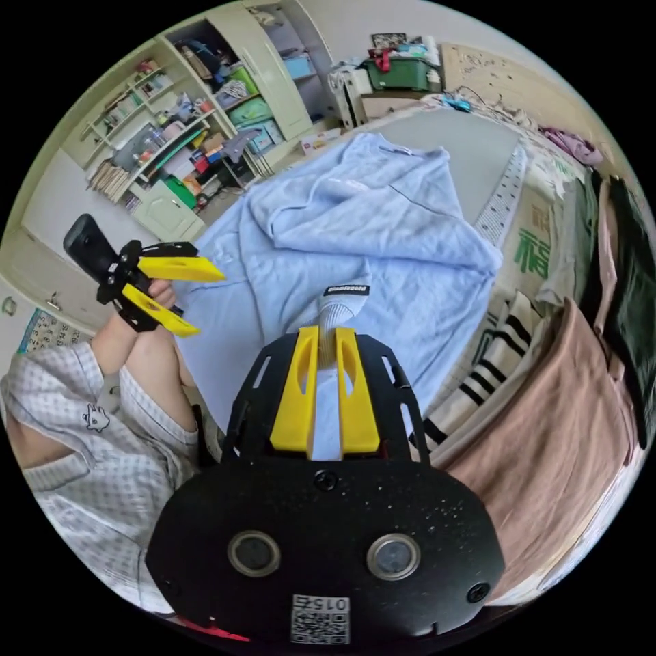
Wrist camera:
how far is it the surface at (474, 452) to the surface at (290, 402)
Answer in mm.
164 millimeters
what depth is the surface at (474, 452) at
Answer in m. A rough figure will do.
0.12 meters
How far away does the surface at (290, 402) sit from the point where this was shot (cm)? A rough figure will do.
7 centimeters
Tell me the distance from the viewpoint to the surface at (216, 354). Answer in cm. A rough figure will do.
25 centimeters
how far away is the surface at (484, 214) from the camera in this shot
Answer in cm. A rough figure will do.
21 centimeters
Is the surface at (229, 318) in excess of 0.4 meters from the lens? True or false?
False
